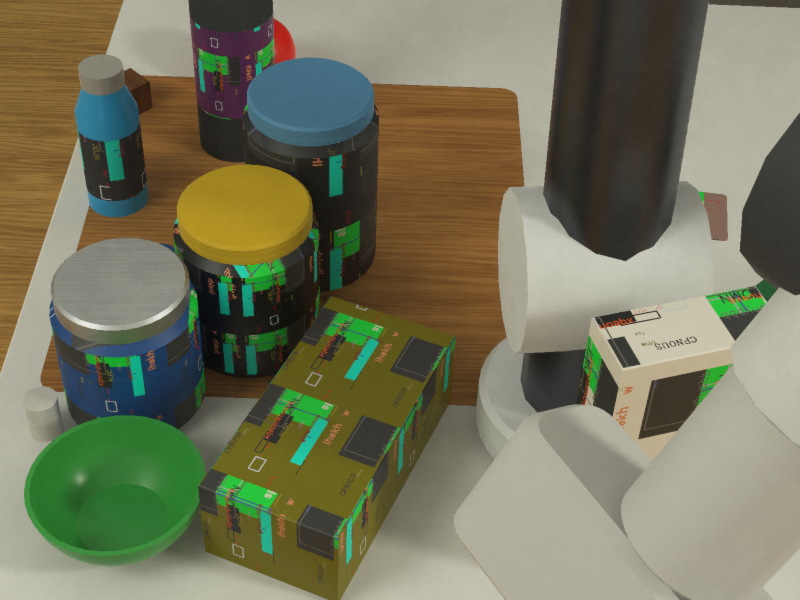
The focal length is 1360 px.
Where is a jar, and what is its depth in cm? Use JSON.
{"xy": [249, 265], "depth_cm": 80.9}
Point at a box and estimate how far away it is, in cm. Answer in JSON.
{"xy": [328, 448], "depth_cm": 75.7}
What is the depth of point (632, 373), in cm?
64.2
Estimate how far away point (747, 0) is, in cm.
131.6
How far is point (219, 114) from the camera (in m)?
1.010
